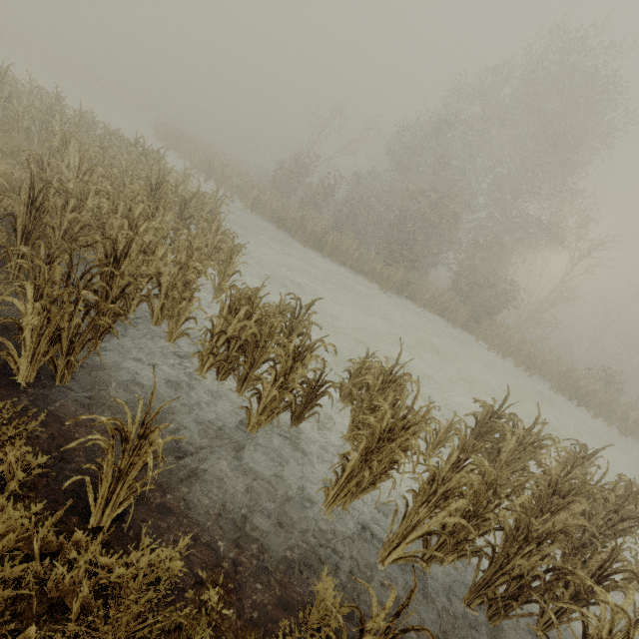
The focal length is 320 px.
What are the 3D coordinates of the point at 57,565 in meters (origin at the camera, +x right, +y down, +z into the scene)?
(-1.88, 1.77, 2.29)

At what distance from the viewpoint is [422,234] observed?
21.4 meters

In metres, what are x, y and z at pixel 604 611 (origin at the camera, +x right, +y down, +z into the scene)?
(2.78, 2.85, 3.12)

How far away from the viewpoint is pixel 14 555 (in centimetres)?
242

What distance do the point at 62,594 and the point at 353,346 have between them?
8.17 meters

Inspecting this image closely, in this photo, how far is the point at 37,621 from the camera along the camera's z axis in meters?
2.20

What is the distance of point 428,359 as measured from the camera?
1256 cm

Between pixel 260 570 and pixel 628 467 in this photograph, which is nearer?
pixel 260 570

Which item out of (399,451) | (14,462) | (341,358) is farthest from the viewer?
(341,358)

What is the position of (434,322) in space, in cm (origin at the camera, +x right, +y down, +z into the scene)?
(701, 21, 1942)

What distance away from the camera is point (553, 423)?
13227 millimetres

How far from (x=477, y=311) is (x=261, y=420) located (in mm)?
21701

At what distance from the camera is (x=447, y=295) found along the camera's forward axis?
21109 millimetres

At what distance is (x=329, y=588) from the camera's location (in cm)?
297

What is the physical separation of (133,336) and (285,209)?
18.9 metres

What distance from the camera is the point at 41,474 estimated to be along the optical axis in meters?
2.96

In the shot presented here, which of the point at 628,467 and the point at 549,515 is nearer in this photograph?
the point at 549,515

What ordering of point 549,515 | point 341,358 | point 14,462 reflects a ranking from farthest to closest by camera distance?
point 341,358, point 549,515, point 14,462

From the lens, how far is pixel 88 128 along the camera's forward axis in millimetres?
13469

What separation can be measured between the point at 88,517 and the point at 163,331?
3.42 meters

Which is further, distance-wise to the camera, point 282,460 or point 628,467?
point 628,467

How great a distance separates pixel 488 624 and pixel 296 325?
5099mm

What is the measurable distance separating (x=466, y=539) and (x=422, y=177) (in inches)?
1077
